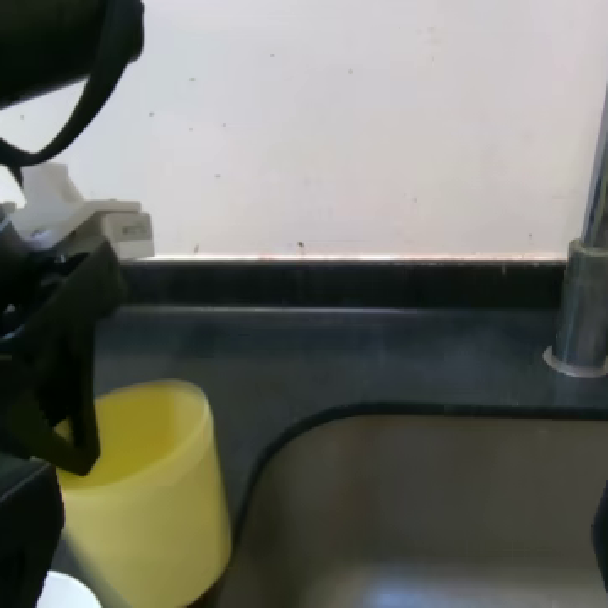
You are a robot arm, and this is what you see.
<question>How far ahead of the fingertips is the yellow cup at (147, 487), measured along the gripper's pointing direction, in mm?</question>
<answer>About 78 mm, forward only.</answer>
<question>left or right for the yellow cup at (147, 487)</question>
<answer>Looks like left.</answer>
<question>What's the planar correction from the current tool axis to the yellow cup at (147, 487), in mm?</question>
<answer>You'd move 72 mm to the left and 85 mm down.</answer>
